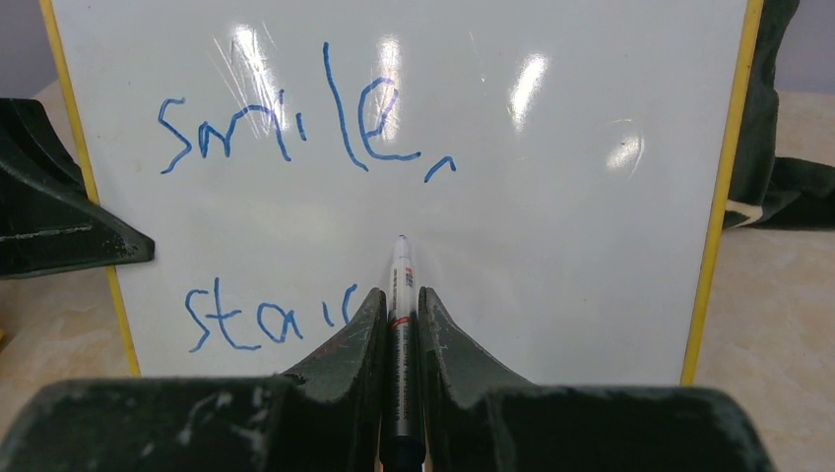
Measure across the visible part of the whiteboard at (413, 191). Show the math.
Real size ≈ 34.1 cm
Opposite edges: (97, 191), (713, 191)
Apparent size = 713 - 97 = 616 px
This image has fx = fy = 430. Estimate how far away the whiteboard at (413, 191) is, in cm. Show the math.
Depth = focal length * real size / apparent size = 430 * 34.1 / 616 = 23.8 cm
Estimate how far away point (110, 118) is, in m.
0.236
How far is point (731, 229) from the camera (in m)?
0.371
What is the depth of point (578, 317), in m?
0.239
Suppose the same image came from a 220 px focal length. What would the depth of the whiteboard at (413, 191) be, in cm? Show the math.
Depth = focal length * real size / apparent size = 220 * 34.1 / 616 = 12.2 cm
